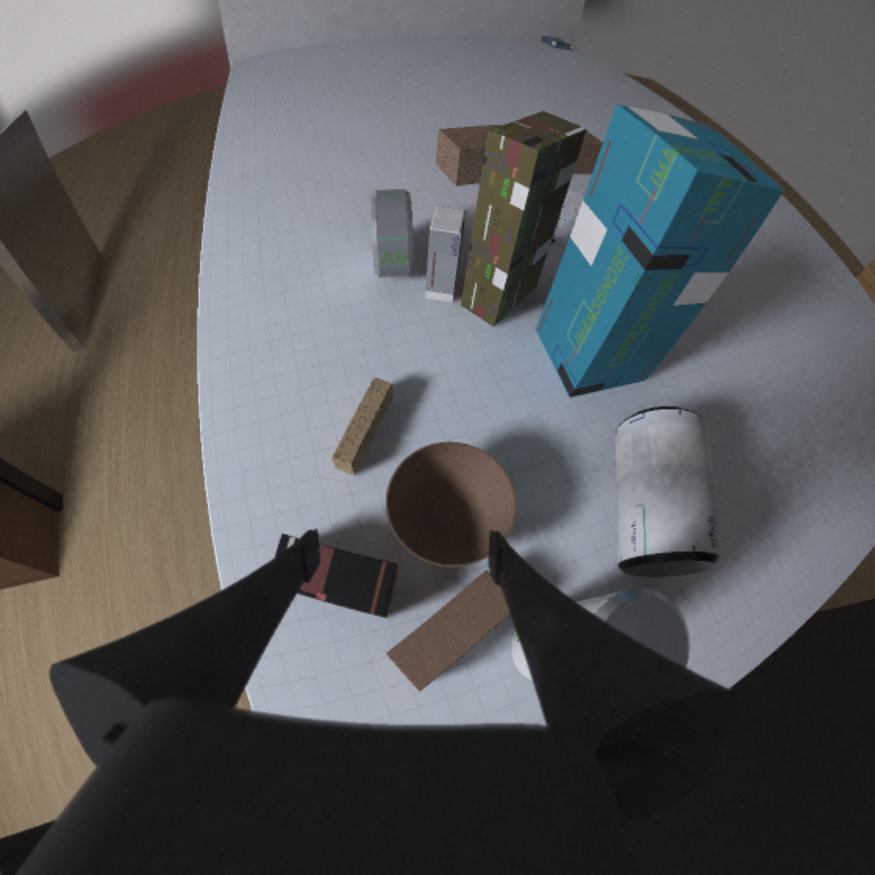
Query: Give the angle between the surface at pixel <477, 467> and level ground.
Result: 61°
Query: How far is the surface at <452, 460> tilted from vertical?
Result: 29°
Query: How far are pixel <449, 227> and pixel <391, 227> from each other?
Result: 5.0 cm
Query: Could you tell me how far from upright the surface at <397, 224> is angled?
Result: 48°
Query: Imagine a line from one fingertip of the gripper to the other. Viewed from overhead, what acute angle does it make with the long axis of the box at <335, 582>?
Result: 12°
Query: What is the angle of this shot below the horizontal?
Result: 64°
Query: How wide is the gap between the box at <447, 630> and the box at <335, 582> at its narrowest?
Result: 1.8 cm
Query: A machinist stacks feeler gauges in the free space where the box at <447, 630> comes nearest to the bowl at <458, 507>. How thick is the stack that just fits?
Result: 0.9 cm
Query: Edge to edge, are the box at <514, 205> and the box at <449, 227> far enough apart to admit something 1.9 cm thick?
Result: No
